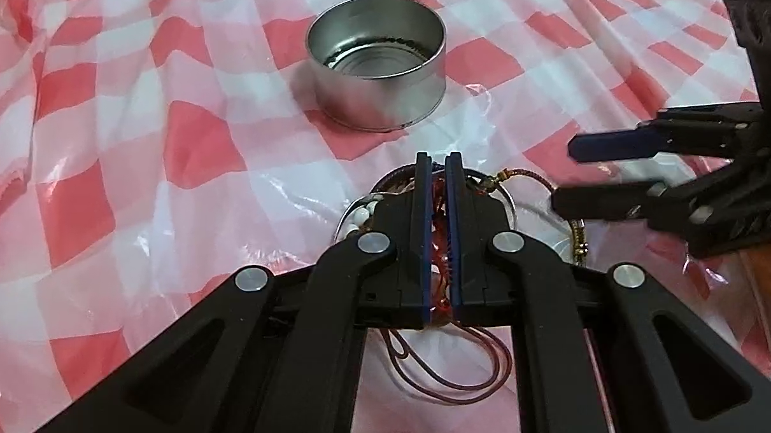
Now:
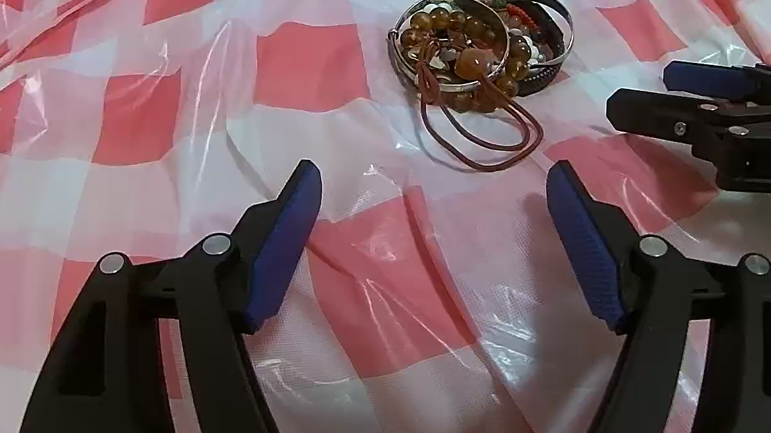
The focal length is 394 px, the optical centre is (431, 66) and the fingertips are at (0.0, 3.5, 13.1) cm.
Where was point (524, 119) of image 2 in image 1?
[493, 347]
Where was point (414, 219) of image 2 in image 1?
out of view
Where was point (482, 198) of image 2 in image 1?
[471, 429]
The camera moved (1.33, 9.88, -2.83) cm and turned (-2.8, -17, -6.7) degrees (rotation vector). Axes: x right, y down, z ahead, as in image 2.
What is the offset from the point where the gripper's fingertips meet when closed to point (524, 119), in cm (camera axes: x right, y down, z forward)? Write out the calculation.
In image 1: (493, 347)
Lens distortion: too large to triangulate
Estimated depth ≈ 18.0 cm
Right of the camera ≈ 4.4 cm
Down from the camera ≈ 2.5 cm
From the fingertips = (right, down, depth) - fingertips = (4.4, 2.5, 18.0) - (0.0, 3.5, 13.1) = (4.4, -1.0, 4.9) cm
Between the fingers? no
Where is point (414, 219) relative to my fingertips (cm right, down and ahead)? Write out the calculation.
In image 1: out of view, so can't triangulate
Estimated depth ≈ 12.4 cm
Right of the camera ≈ -0.6 cm
Down from the camera ≈ 5.1 cm
From the fingertips = (right, down, depth) - fingertips = (-0.6, 5.1, 12.4) - (0.0, 3.5, 13.1) = (-0.6, 1.6, -0.7) cm
Between the fingers? maybe
